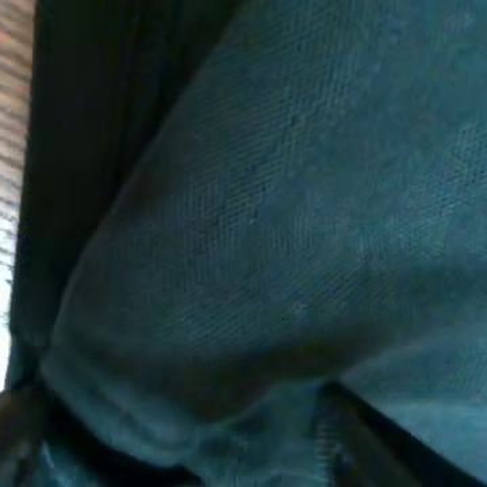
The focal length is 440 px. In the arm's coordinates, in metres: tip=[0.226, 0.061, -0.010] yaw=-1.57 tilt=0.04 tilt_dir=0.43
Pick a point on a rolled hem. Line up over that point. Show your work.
Rolled hem: pixel (152, 434)
Where the gripper would land: (181, 399)
Offset right in the image ~ -0.007 m
Offset up in the image ~ -0.009 m
Image right, in the arm's axes = (cos(yaw), sin(yaw)) = (cos(-1.57), sin(-1.57)) = (0.001, -1.000)
Image up, in the arm's axes = (-sin(yaw), cos(yaw)) = (1.000, 0.001)
Move = offset right * image right + offset up * image up = -0.007 * (0.001, -1.000) + (-0.009) * (1.000, 0.001) = (-0.009, 0.007) m
Target = tip + move = (0.226, 0.061) + (-0.009, 0.007) = (0.217, 0.068) m
Distance to move = sqrt((-0.009)**2 + 0.007**2) = 0.011 m
Already lined up (within 0.02 m)? 0.011 < 0.02, so yes
